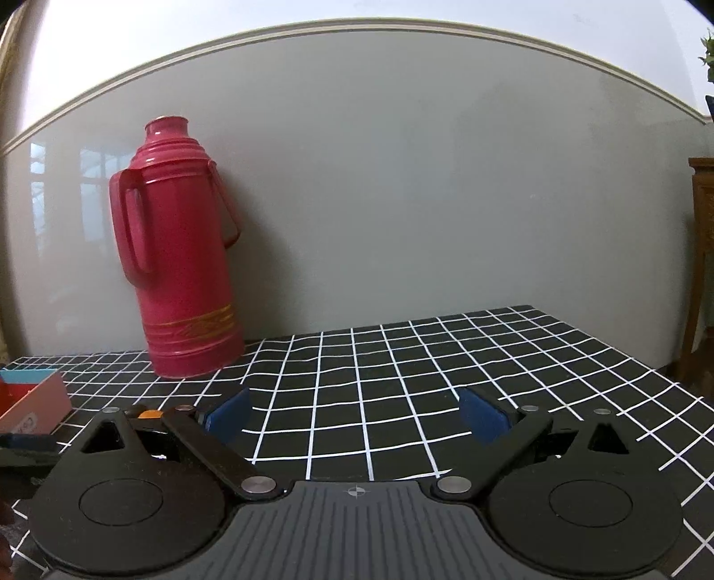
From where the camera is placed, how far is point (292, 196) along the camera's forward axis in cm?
50.0

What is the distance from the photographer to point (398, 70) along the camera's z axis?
458 mm

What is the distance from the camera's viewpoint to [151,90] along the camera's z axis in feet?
1.421

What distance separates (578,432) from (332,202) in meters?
0.488

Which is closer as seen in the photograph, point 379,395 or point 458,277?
point 379,395

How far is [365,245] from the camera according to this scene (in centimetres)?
52.4

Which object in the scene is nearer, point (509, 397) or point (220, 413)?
point (220, 413)

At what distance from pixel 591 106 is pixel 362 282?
63.1 cm

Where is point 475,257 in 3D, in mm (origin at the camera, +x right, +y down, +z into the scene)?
(205, -85, 537)

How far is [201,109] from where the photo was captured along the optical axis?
0.454 metres

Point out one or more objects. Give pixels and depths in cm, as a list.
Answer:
- black-and-white checked tablecloth [402, 379]: 35.5 cm
- thermos [181, 254]: 37.0 cm

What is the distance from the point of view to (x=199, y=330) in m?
0.400

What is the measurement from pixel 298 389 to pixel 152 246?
0.814 feet

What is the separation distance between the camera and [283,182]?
1.621 ft

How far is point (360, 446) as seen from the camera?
0.253m

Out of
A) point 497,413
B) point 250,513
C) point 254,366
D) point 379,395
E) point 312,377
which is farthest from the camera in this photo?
point 254,366

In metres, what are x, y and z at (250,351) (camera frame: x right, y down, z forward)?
(-0.151, 0.064, 0.471)

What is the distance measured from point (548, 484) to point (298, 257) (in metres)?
0.501
